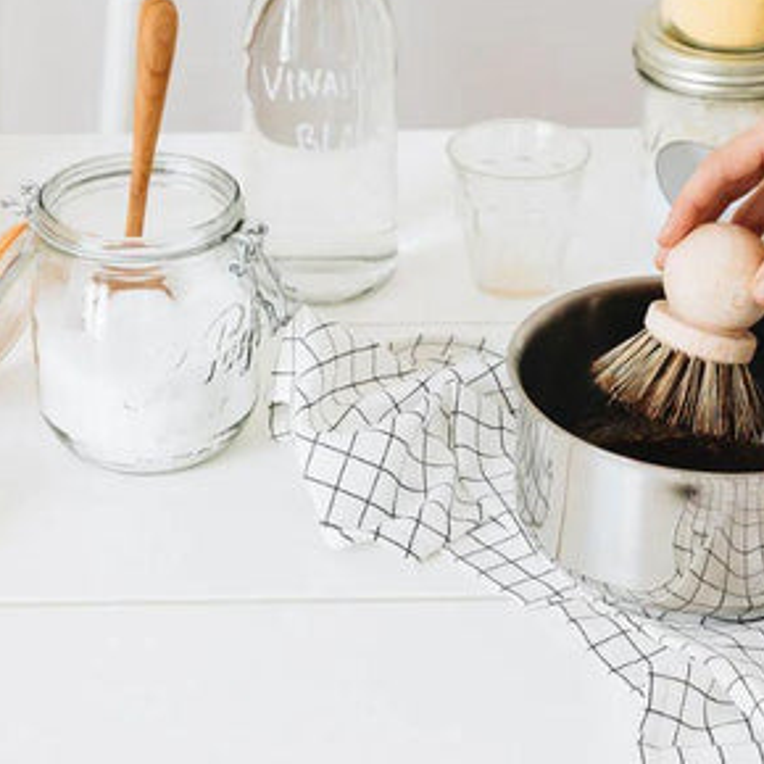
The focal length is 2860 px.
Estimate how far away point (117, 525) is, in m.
1.27
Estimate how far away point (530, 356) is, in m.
1.28
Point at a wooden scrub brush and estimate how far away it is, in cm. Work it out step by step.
Location: (696, 341)
Opposite edges: (675, 428), (728, 225)
Size in the image = √((728 - 675)² + (428 - 225)²) = 210 px
Real size ≈ 9.3 cm
Distance = focal length · real size / size in the image = 2860 · 9.3 / 210 = 126.7 cm
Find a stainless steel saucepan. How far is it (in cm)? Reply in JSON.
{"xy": [736, 493], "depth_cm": 117.9}
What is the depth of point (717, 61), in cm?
151.0
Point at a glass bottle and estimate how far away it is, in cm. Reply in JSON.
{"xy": [320, 38], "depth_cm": 144.4}
